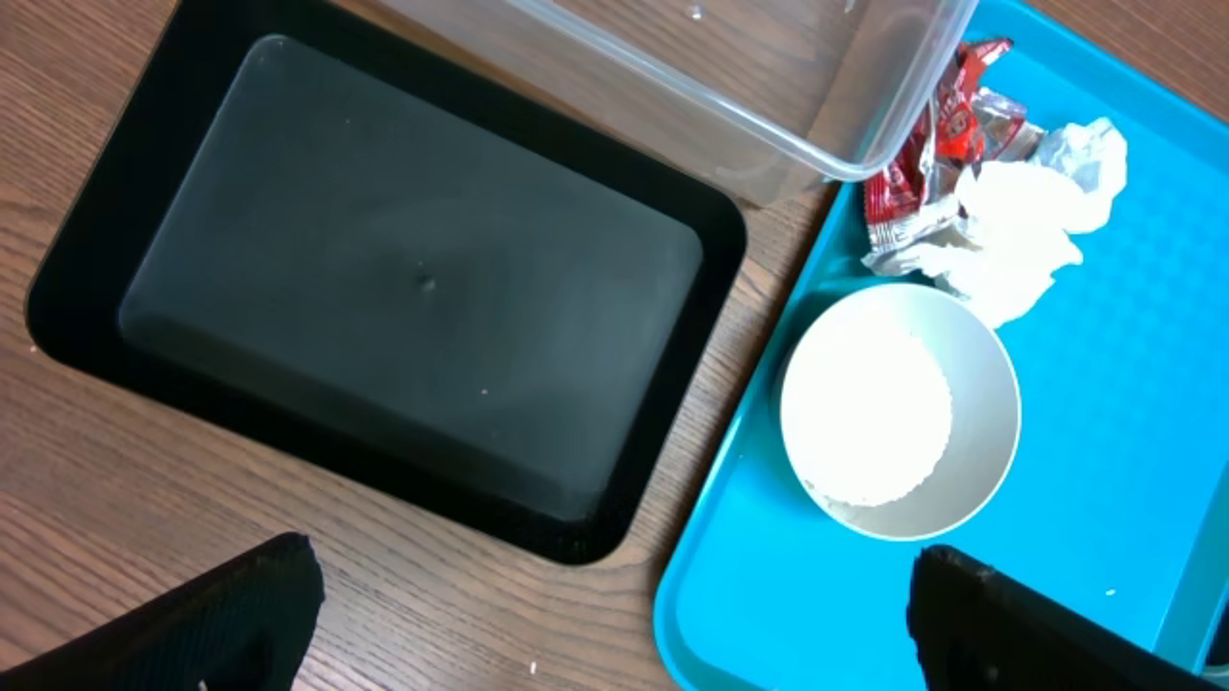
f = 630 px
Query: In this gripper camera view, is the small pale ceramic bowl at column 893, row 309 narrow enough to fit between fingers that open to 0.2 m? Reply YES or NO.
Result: YES
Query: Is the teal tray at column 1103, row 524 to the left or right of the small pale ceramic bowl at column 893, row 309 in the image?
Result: right
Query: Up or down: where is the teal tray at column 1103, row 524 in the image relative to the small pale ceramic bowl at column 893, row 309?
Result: down
